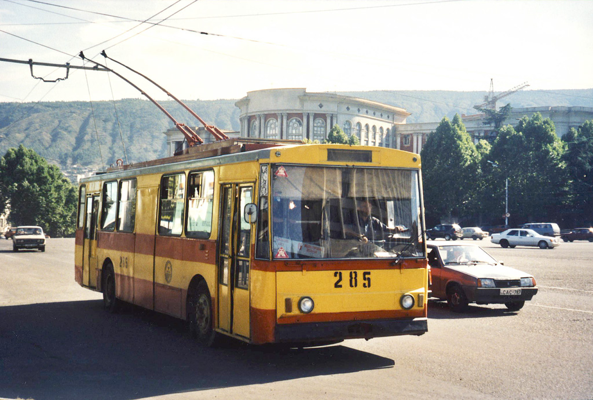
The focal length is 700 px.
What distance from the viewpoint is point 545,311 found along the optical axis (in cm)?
1423

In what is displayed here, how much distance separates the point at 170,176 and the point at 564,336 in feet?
21.8

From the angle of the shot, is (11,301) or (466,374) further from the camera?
(11,301)

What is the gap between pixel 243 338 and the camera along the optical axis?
834cm

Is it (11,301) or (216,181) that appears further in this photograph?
(11,301)

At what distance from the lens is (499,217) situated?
252ft

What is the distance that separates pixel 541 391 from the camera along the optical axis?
712 cm

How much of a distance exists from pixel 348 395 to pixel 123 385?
7.81 ft

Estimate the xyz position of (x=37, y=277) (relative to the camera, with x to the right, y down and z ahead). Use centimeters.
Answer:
(-831, 250, 2250)

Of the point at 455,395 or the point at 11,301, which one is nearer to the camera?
the point at 455,395

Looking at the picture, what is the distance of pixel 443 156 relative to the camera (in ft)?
247

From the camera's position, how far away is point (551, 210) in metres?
72.7

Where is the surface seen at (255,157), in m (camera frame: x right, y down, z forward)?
(-0.49, -0.51, 8.38)

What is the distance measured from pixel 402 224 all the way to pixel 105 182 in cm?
834

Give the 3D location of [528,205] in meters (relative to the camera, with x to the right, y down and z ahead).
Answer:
(24.07, 0.57, 72.81)

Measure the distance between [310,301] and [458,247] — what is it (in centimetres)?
837

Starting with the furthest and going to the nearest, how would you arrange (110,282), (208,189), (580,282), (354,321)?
(580,282) → (110,282) → (208,189) → (354,321)

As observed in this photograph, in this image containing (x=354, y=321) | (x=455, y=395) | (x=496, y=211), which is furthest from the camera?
(x=496, y=211)

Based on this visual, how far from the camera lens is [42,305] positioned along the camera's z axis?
49.2ft

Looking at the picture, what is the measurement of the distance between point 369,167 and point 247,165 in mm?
1492

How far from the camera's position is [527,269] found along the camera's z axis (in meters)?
26.3

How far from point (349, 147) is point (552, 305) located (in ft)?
28.8

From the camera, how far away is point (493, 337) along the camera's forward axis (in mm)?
10875
